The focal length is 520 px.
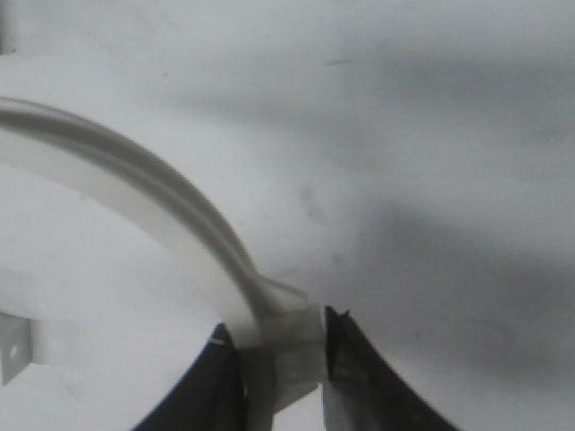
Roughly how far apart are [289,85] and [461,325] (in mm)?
114

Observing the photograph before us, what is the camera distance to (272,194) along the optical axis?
203mm

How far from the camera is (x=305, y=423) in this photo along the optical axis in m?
0.219

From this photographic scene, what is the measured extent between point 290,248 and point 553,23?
0.122 m

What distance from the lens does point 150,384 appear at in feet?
0.730

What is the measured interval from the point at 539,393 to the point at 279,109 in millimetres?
150

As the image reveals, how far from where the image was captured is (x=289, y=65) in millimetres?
194

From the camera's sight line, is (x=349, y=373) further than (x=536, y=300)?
No

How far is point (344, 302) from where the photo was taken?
8.21 inches

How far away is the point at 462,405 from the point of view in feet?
0.693

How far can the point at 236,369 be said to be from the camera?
91mm

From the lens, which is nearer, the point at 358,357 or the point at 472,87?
the point at 358,357

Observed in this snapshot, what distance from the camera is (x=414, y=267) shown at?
203mm

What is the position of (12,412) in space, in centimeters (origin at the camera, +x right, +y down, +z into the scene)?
(-12.3, 8.8, 23.2)

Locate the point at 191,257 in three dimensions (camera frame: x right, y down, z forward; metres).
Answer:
(-0.018, 0.008, 0.096)

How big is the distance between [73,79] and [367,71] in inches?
4.44

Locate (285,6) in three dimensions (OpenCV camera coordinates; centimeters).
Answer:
(-0.1, -7.6, 19.1)

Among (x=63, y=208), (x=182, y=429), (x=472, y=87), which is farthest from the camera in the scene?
(x=63, y=208)

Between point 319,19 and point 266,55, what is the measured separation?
0.023 metres

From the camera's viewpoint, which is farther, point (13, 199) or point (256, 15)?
point (13, 199)

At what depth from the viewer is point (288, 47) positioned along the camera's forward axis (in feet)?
0.634

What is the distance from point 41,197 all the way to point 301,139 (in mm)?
108

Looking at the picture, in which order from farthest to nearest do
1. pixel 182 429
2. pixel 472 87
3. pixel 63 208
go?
pixel 63 208
pixel 472 87
pixel 182 429
